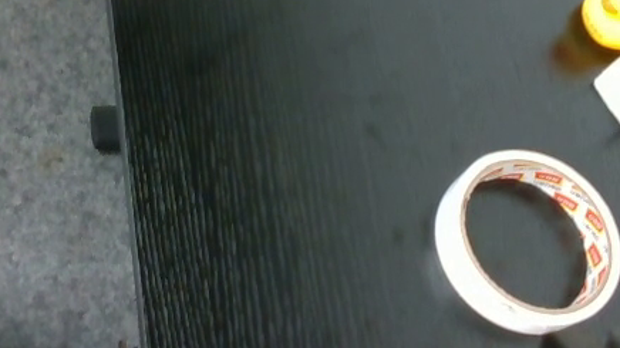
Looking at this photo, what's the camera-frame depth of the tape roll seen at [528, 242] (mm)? Approximately 449 mm
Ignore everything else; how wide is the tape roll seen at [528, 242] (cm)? Approximately 9.1 cm
